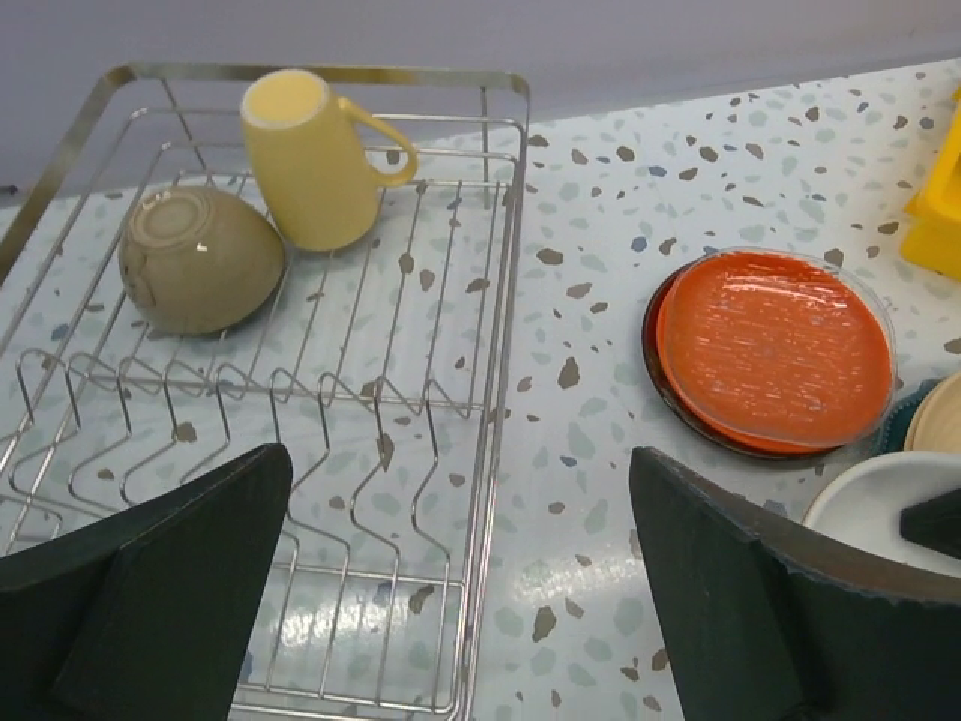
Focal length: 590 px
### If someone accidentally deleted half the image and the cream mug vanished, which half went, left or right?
left

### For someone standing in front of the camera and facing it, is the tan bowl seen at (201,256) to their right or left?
right

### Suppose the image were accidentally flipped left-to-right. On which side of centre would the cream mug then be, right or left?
right

